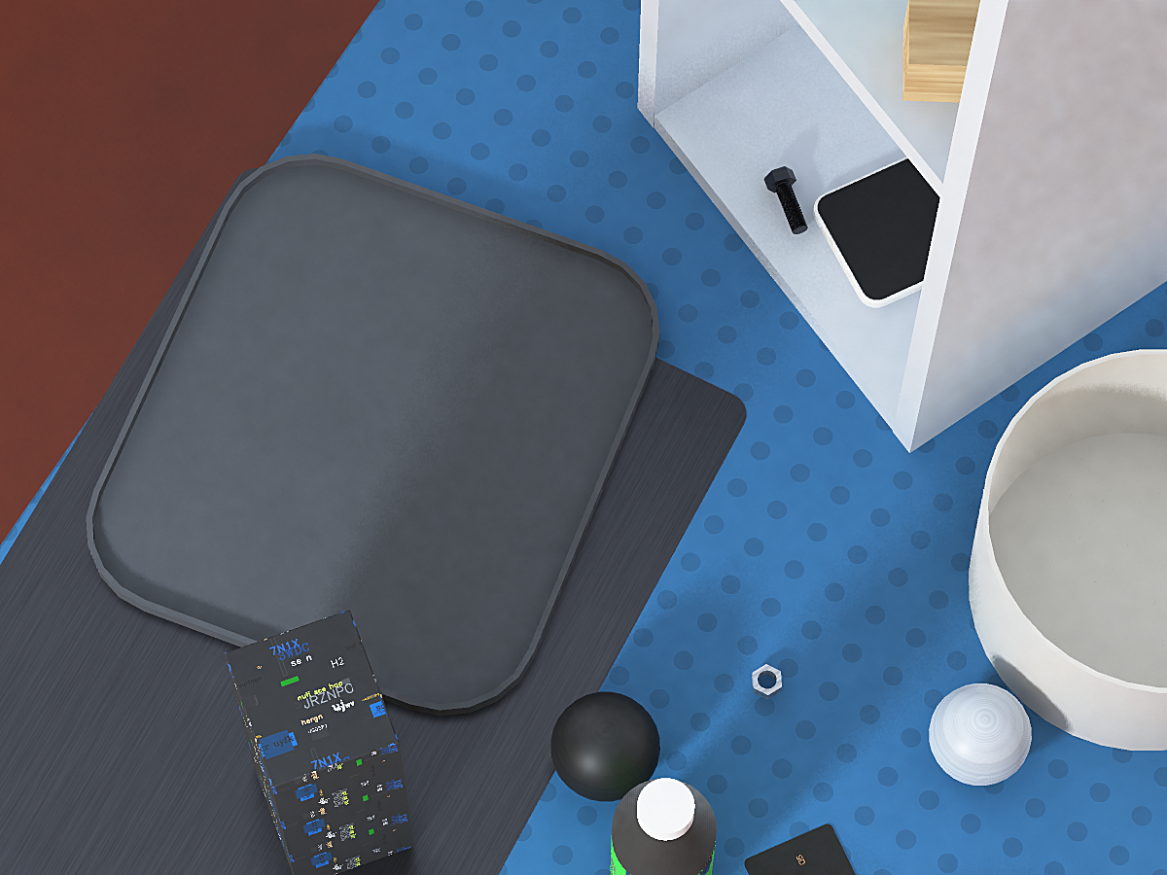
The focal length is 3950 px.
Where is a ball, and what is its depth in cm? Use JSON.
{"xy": [979, 734], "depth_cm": 216.5}
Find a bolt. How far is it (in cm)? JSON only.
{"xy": [787, 196], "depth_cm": 231.3}
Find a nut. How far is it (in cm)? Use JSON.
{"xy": [768, 672], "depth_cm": 223.0}
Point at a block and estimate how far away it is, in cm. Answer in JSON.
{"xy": [937, 49], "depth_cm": 195.9}
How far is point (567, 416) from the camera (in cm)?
228.9
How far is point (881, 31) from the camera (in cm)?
200.8
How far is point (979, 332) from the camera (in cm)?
216.9
